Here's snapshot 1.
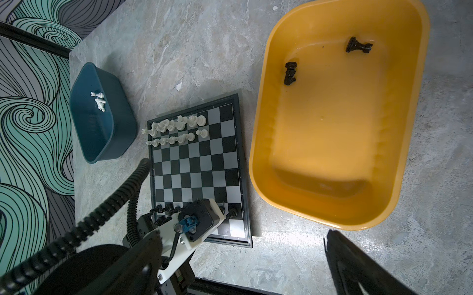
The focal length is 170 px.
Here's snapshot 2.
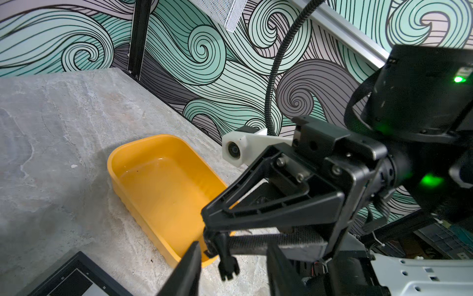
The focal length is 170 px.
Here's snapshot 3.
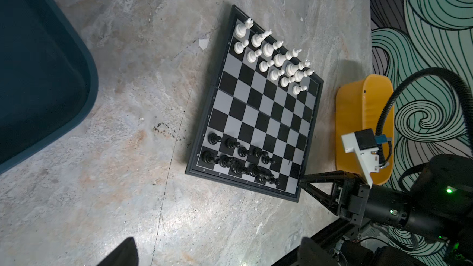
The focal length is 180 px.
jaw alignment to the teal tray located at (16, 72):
19.6 cm left; 6.4 cm up
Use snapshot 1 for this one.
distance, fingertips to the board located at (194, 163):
25.8 cm
